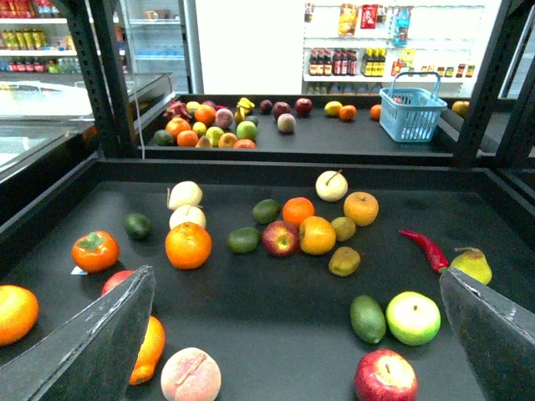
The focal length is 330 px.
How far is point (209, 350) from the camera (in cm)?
55.0
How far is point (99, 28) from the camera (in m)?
0.926
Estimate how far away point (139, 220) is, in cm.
78.6
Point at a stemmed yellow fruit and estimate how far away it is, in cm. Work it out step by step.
Position in the image: (361, 208)
Edges: (343, 209), (379, 209)
Size in pixels = 379 - 343 = 36 px
Actual size ≈ 8.6 cm
Distance from the camera = focal length · actual size / size in pixels = 330 · 8.6 / 36 = 78.8 cm
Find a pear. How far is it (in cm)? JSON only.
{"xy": [470, 264], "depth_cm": 64.3}
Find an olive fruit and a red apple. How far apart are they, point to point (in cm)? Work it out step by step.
Olive fruit: pixel (343, 228), depth ≈ 76.3 cm
Red apple: pixel (280, 238), depth ≈ 72.5 cm
Offset in the image plane ≈ 14.6 cm
Depth offset = 76.3 - 72.5 = 3.8 cm
Distance = √(offset in the image plane² + depth offset²) = √(14.6² + 3.8²) = 15.1 cm
